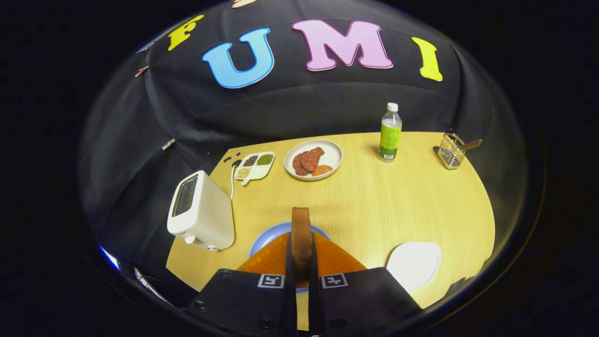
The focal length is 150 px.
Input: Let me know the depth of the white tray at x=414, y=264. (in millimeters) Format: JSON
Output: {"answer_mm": 200}
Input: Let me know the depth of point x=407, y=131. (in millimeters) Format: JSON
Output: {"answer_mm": 610}
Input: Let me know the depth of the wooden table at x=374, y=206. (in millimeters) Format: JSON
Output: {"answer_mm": 354}
